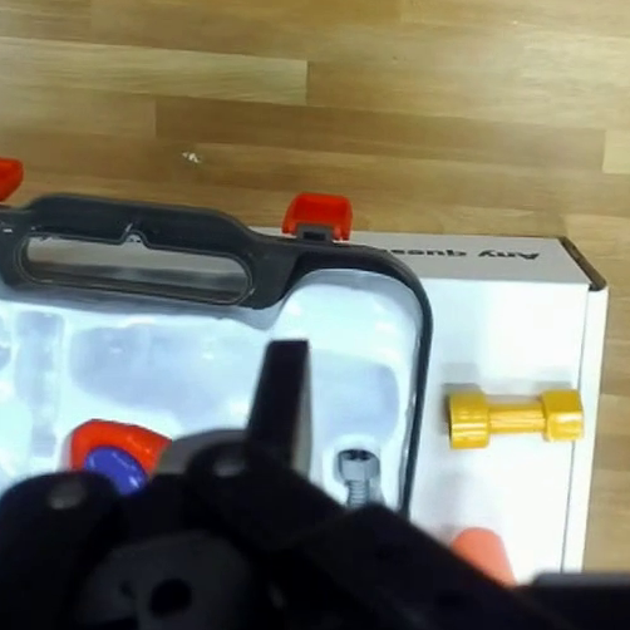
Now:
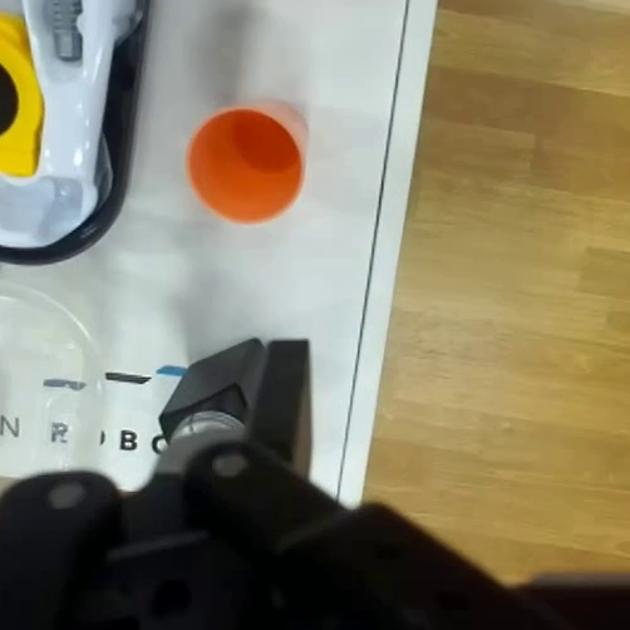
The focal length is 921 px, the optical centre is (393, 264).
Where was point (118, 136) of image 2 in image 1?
hidden
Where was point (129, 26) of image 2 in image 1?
hidden
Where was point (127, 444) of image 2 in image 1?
out of view
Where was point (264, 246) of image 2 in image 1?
hidden
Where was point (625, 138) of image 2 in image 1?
out of view
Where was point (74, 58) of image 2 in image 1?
hidden
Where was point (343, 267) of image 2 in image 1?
out of view
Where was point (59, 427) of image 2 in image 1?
out of view
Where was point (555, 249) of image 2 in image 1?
out of view
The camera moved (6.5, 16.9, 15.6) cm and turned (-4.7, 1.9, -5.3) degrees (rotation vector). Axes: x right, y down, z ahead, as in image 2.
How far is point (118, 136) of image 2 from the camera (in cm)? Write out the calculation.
In image 1: hidden, so can't triangulate
Depth by eye ~ 33.5 cm
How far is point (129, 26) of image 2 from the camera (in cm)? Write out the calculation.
In image 1: hidden, so can't triangulate
Depth by eye ~ 31.4 cm
